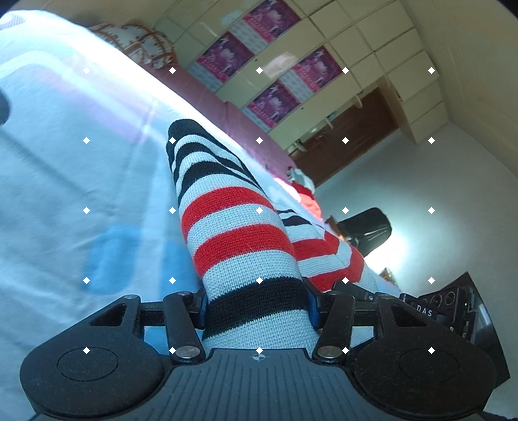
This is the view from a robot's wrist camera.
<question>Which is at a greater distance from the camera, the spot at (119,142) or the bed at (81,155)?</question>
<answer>The spot at (119,142) is further.</answer>
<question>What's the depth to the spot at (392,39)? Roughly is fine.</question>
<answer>That's 1.9 m.</answer>
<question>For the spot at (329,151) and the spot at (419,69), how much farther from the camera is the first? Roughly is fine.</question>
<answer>About 1.5 m further away.</answer>
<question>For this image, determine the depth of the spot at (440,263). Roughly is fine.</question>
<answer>I'd say 2.2 m.</answer>
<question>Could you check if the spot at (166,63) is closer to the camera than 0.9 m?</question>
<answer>no</answer>
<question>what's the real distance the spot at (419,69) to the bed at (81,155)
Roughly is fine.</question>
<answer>Just about 3.5 m.</answer>
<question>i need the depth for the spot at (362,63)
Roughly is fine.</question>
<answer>Looks like 2.1 m.</answer>
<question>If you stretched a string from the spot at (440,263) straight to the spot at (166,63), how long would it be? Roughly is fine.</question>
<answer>They're about 3.2 m apart.</answer>
